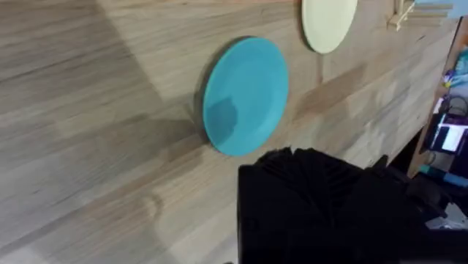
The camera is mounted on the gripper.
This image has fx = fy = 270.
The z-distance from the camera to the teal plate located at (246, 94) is 25.6 centimeters.
